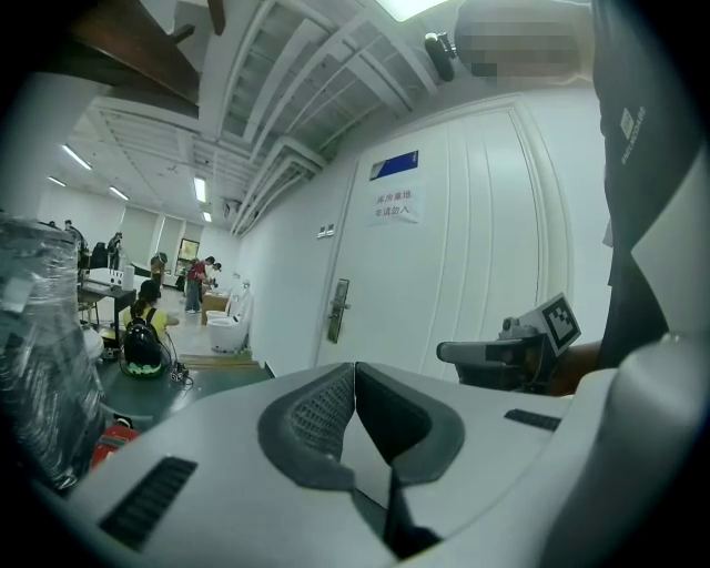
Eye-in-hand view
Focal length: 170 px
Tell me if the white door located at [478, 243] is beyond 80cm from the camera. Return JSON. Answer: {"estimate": false}
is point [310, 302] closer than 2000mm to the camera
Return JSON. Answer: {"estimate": true}
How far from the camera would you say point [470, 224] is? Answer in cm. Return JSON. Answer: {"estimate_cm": 53.9}
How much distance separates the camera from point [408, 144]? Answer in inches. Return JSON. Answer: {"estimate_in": 30.4}
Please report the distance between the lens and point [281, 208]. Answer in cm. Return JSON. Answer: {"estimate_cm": 231.4}
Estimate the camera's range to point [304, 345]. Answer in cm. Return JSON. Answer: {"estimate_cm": 119.4}
